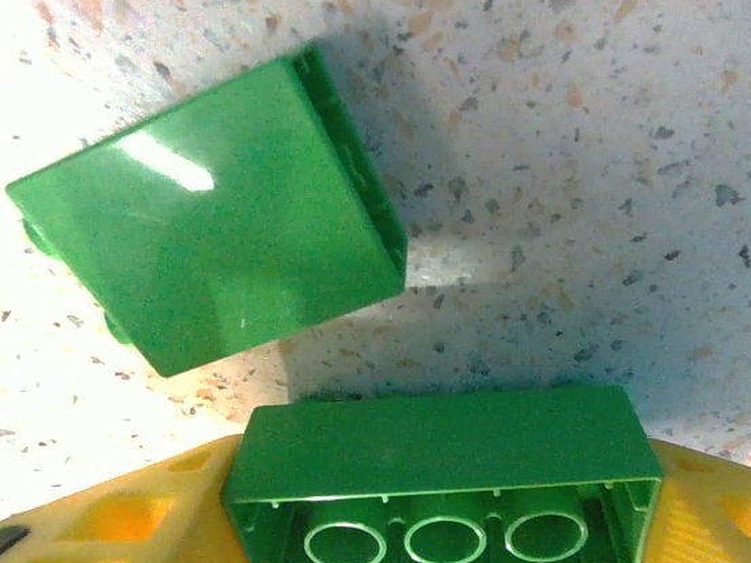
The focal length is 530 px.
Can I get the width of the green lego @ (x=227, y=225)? approximately 0.040 m
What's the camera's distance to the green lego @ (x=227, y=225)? approximately 0.064 m
